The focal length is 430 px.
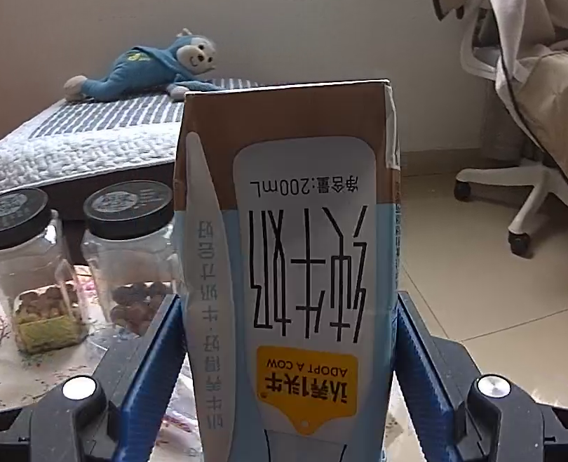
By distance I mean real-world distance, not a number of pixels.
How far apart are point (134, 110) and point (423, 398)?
0.82 metres

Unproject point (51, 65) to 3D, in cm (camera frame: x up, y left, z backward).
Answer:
(47.0, 68.4, -106.9)

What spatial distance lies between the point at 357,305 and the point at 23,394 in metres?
0.42

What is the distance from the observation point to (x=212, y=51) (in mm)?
933

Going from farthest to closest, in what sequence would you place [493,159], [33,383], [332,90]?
[493,159] > [33,383] > [332,90]

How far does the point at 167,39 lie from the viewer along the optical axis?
1.10 metres

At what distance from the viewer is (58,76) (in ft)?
3.58

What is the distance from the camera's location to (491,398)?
0.234 feet

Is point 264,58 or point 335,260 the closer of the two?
point 335,260

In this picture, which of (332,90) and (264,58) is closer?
(332,90)

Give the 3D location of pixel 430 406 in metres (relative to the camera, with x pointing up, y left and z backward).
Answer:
(-0.036, -0.030, -0.080)

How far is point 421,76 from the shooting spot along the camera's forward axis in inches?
50.31

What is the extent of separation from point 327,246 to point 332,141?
0.02 metres

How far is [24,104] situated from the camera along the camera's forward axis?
3.632ft

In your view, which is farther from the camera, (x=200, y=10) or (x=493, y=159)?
(x=493, y=159)

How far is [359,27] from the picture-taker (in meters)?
1.17

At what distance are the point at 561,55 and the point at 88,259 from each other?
0.98m

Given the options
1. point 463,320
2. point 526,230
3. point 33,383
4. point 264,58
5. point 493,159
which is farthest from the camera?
point 493,159

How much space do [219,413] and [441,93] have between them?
1.42 metres

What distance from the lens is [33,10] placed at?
974mm

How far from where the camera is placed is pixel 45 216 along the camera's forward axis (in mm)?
385

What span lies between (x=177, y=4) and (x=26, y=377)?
1.03 m

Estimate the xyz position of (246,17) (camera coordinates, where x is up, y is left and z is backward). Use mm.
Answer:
(596, 107, -1108)
